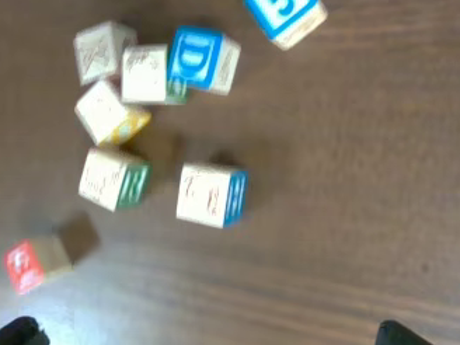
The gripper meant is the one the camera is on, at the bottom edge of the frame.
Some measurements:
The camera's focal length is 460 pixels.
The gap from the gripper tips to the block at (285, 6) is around 0.195 m.
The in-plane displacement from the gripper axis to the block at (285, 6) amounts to 0.041 m right and 0.053 m up.
